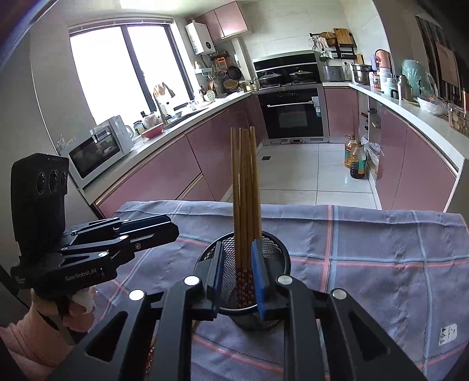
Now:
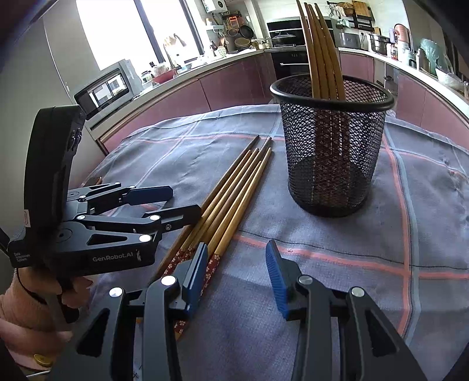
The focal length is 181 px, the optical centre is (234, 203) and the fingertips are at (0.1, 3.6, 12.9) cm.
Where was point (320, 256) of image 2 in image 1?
[237, 357]
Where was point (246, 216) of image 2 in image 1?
[197, 324]
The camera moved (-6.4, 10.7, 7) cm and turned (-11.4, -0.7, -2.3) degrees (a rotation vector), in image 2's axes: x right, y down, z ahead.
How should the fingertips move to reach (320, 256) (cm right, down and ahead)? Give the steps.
In image 1: (237, 357)
Lens distortion: too large to triangulate
Estimated depth: about 11.5 cm
Right of the camera: about 6.2 cm
Down from the camera: about 3.8 cm
From the fingertips = (right, down, depth) - fingertips = (6.2, 3.8, 11.5) - (0.1, 3.6, 12.9) = (6.1, 0.2, -1.4) cm
Would the fingertips close on that exact spot? no
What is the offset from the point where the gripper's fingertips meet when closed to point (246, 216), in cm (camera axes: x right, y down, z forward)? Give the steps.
In image 1: (197, 324)
Lens distortion: too large to triangulate
Estimated depth: about 16.1 cm
Right of the camera = (x - centre x) * depth / focal length = (246 - 234) * 16.1 / 181 = 1.1 cm
Down from the camera = (y - centre y) * depth / focal length = (216 - 203) * 16.1 / 181 = 1.2 cm
From the fingertips = (right, down, depth) - fingertips = (1.1, 1.2, 16.1) - (0.1, 3.6, 12.9) = (1.0, -2.4, 3.2) cm
Would the fingertips close on that exact spot? no
